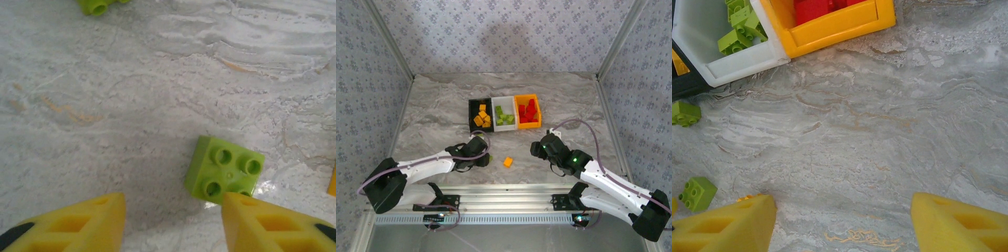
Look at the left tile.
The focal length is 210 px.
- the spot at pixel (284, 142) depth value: 5.1 in
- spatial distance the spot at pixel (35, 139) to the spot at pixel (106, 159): 1.5 in
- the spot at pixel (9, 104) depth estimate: 4.1 in
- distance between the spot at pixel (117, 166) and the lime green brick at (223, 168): 2.2 in
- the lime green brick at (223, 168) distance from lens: 4.0 in
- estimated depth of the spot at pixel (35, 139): 4.2 in
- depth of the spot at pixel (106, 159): 4.4 in
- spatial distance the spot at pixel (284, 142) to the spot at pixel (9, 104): 6.2 in
